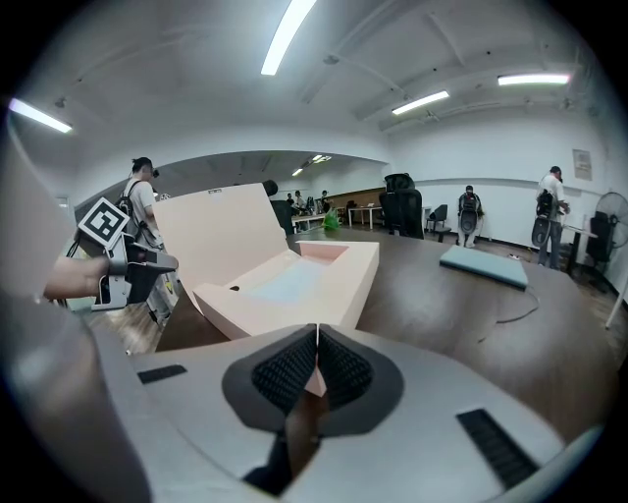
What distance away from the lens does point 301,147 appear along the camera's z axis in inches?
108.80

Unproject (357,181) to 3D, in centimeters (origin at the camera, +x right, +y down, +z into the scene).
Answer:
(158.2, -272.0, 527.7)

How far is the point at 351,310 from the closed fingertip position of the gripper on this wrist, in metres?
0.074

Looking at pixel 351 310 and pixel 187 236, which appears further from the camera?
pixel 187 236

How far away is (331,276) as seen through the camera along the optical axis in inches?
8.48

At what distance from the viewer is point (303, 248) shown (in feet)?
1.501

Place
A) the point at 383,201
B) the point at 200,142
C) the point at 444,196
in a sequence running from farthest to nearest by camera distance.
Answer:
the point at 444,196 → the point at 200,142 → the point at 383,201

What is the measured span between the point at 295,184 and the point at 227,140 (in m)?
3.960

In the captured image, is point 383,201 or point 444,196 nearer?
point 383,201

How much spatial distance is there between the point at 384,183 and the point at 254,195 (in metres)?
5.167

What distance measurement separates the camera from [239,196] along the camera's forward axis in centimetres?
39.8

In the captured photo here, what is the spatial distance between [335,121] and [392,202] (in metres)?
3.241

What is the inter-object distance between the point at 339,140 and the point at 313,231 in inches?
134.00

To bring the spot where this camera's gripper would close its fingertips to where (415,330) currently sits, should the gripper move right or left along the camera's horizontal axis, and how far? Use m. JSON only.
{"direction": "right", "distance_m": 0.138}

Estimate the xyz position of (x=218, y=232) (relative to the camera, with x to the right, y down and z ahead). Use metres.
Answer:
(-0.246, -0.049, 0.330)

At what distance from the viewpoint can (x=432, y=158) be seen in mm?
2919

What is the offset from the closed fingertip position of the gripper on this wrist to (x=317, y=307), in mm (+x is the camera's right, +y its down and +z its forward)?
(8, 7, 45)

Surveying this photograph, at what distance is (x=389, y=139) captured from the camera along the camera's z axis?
3.722 m

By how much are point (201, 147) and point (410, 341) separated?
11.282 feet

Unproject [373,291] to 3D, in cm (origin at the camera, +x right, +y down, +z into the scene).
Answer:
(10.6, 7.4, 26.2)

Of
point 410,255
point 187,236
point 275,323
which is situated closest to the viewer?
point 275,323

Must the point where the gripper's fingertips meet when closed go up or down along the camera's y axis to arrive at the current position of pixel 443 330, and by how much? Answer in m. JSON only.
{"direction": "down", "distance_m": 0.052}

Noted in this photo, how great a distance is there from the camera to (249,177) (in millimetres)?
4955

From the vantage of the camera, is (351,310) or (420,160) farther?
(420,160)

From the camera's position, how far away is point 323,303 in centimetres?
16.0

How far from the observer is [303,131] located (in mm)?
2688

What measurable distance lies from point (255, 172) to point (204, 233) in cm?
596.2
